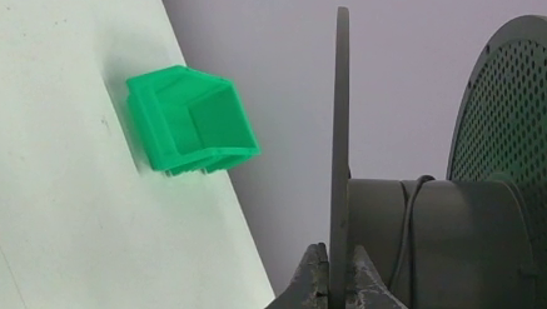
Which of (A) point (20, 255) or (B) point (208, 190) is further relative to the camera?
(B) point (208, 190)

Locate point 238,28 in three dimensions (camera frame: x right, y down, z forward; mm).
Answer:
(-55, -211, 938)

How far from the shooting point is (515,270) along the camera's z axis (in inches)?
5.94

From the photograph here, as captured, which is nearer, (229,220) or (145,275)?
(145,275)

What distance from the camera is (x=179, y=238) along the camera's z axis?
0.687 m

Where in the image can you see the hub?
(462, 254)

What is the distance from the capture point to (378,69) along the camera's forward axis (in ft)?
2.782

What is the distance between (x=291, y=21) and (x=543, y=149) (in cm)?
79.0

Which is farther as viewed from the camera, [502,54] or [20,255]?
[20,255]

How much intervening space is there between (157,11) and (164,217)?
1.223 ft

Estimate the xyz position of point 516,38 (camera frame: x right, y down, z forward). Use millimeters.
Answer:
(81, -39, 173)

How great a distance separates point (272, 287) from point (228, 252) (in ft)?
0.442

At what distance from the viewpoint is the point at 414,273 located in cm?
15.8

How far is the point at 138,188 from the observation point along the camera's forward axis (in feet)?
2.157

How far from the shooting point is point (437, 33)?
2.677 ft

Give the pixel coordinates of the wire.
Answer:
(406, 229)

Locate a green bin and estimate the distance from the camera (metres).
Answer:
(187, 123), 0.823 metres

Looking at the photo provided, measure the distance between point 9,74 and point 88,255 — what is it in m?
0.192

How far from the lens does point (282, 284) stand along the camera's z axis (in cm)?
89.7

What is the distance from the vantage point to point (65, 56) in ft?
2.132
